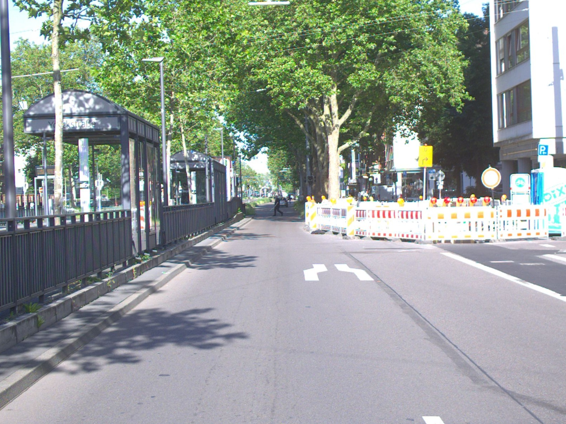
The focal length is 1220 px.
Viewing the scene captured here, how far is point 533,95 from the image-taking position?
5744cm

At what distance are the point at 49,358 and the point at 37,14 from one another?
8238 mm

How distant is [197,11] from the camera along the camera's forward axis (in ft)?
108

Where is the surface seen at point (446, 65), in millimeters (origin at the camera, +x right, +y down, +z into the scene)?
(8263, -7360, 61407)

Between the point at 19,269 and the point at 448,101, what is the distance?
6123 centimetres

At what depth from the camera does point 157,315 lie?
1510cm

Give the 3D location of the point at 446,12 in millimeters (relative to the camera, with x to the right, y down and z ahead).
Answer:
(9184, -11138, 68189)

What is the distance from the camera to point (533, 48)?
186 feet

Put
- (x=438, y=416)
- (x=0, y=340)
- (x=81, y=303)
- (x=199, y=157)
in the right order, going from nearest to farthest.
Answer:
(x=438, y=416) → (x=0, y=340) → (x=81, y=303) → (x=199, y=157)

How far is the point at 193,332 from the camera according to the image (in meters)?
13.4

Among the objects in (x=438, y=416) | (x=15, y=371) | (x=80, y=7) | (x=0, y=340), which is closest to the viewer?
(x=438, y=416)

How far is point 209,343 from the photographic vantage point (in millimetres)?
12324

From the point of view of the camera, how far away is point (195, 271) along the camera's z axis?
923 inches

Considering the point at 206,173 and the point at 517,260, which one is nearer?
the point at 517,260

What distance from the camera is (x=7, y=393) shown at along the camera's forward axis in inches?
341

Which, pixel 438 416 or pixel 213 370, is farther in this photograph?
pixel 213 370

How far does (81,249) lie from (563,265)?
12.9m

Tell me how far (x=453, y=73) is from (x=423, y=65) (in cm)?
160

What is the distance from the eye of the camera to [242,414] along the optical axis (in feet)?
27.4

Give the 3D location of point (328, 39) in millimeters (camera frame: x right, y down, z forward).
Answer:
(2475, -9269, 65797)

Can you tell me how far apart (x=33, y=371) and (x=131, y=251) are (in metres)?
10.3

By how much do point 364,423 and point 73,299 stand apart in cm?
648

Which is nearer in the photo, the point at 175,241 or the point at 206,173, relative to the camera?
the point at 175,241
